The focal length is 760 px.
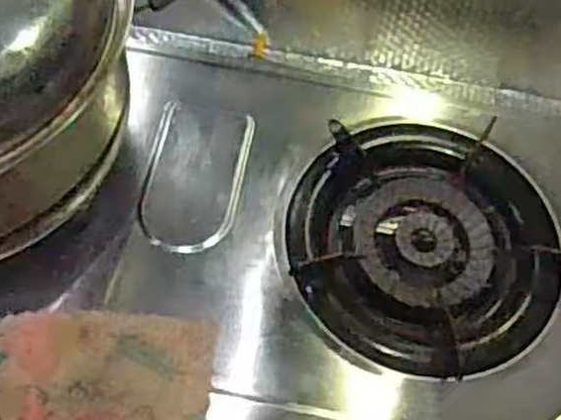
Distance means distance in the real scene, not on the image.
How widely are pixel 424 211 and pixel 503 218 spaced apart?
0.218 feet

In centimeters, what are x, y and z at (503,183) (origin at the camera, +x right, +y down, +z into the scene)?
(19.4, -2.4, 66.3)

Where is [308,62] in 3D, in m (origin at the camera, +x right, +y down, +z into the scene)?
(0.031, -0.161, 0.819)

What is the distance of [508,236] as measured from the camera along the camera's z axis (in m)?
0.641

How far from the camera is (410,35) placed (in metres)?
0.848

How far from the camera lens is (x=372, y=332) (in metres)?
0.602

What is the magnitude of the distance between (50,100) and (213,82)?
0.848 ft

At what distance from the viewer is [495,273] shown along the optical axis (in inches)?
24.70

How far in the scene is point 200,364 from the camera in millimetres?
571

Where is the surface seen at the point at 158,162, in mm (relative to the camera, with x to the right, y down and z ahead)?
(-105, -41, 647)

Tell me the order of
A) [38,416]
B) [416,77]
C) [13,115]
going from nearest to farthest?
[13,115]
[38,416]
[416,77]

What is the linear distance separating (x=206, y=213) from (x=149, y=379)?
14.4 centimetres

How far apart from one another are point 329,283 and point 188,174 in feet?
0.494

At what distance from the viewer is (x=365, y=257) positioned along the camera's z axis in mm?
624

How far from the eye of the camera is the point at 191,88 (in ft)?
2.282

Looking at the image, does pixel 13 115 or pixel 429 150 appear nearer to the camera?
pixel 13 115

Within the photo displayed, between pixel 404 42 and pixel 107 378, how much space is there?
19.28 inches

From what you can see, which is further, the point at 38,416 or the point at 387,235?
the point at 387,235

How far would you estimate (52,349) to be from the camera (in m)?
0.560

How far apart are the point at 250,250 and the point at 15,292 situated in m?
0.187

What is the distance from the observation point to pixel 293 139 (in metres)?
0.667

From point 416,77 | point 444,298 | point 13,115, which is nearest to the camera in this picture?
point 13,115
